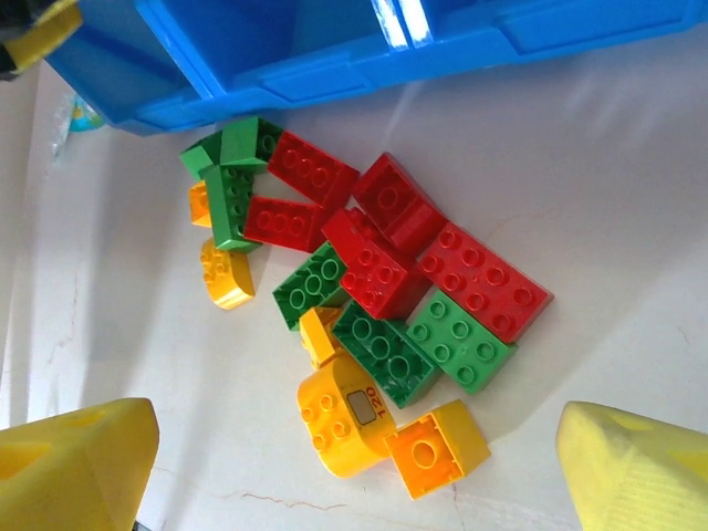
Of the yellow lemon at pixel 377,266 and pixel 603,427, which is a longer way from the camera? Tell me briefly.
I'd need a view that shows the yellow lemon, and this one doesn't.
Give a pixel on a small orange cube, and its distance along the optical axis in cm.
437,448, 20 cm
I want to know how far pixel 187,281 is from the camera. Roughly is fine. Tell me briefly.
I'd say 39 cm.
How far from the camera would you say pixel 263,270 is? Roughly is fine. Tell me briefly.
Its depth is about 34 cm.
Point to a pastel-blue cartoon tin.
I don't see a pastel-blue cartoon tin.
